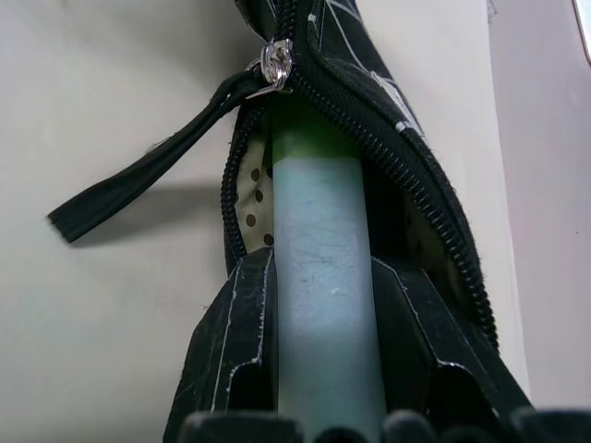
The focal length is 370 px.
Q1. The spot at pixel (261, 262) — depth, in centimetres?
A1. Somewhere near 8cm.

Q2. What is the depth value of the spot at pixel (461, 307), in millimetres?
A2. Roughly 73mm.

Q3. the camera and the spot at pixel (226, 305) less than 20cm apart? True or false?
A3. true

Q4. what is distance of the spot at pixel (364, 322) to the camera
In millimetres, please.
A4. The camera is 81mm from the spot at pixel (364, 322).

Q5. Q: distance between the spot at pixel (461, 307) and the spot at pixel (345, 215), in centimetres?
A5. About 3cm apart.

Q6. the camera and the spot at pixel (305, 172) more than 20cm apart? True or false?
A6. false

